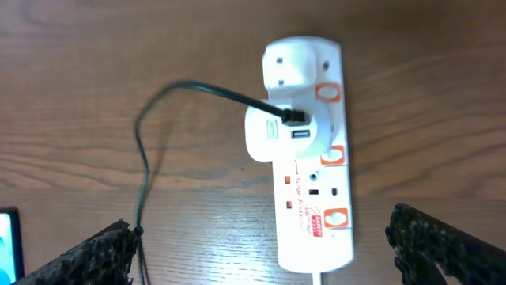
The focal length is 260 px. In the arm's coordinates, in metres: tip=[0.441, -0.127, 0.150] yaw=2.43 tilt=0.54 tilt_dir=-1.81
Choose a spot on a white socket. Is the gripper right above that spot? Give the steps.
White socket: pixel (311, 182)
Going straight down, the gripper lands at: (291, 187)
Gap right in the image ≈ 0.017 m
Gap up in the image ≈ 0.006 m
Image right, in the arm's axes = (cos(yaw), sin(yaw)) = (cos(2.43), sin(2.43)) = (-0.757, 0.653)
Image up, in the arm's axes = (-sin(yaw), cos(yaw)) = (-0.653, -0.757)
Move = gap right × image right + gap up × image up = 0.017 × (-0.757, 0.653) + 0.006 × (-0.653, -0.757) = (-0.017, 0.007) m
New position = tip + move = (0.441, -0.127) + (-0.017, 0.007) = (0.424, -0.120) m
Distance to move = √((-0.017)² + 0.007²) = 0.018 m
Lined up (within 0.02 m)? 0.018 < 0.02, so yes
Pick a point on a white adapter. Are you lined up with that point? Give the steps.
White adapter: pixel (288, 130)
Going straight down, the gripper lands at: (291, 187)
Gap right in the image ≈ 0.001 m
Gap up in the image ≈ 0.049 m
Image right, in the arm's axes = (cos(yaw), sin(yaw)) = (cos(2.43), sin(2.43)) = (-0.757, 0.653)
Image up, in the arm's axes = (-sin(yaw), cos(yaw)) = (-0.653, -0.757)
Move = gap right × image right + gap up × image up = 0.001 × (-0.757, 0.653) + 0.049 × (-0.653, -0.757) = (-0.033, -0.036) m
New position = tip + move = (0.441, -0.127) + (-0.033, -0.036) = (0.408, -0.163) m
Distance to move = √((-0.033)² + (-0.036)²) = 0.049 m
Lined up (within 0.02 m)? 0.049 ≥ 0.02, so no
